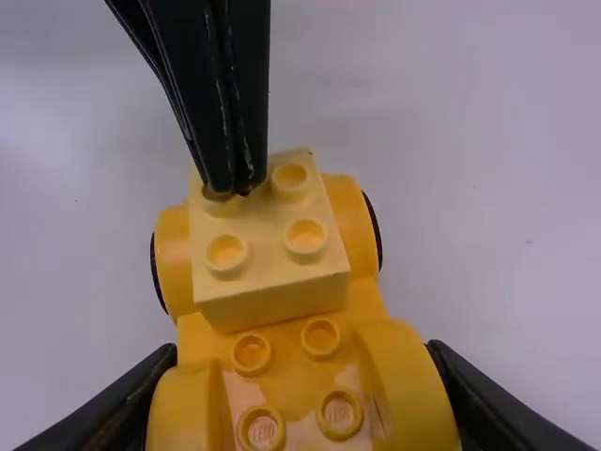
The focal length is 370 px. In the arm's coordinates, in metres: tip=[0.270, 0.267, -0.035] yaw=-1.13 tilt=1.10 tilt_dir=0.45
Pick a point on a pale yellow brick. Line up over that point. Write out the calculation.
Pale yellow brick: at (265, 246)
Spot straight below the gripper: (304, 364)
Gap right in the picture ≈ -0.007 m
Gap up in the picture ≈ 0.016 m
Picture right, in the arm's axes = (cos(yaw), sin(yaw)) = (cos(-1.13), sin(-1.13)) = (0.427, -0.904)
Picture up, in the arm's axes = (-sin(yaw), cos(yaw)) = (0.904, 0.427)
Move = gap right · picture right + gap up · picture up = -0.007 · (0.427, -0.904) + 0.016 · (0.904, 0.427) = (0.011, 0.013) m
Target = tip + move = (0.270, 0.267) + (0.011, 0.013) = (0.281, 0.280) m
Length of the move = √(0.011² + 0.013²) = 0.017 m
Lined up to begin with (within 0.02 m)? 0.017 < 0.02, so yes
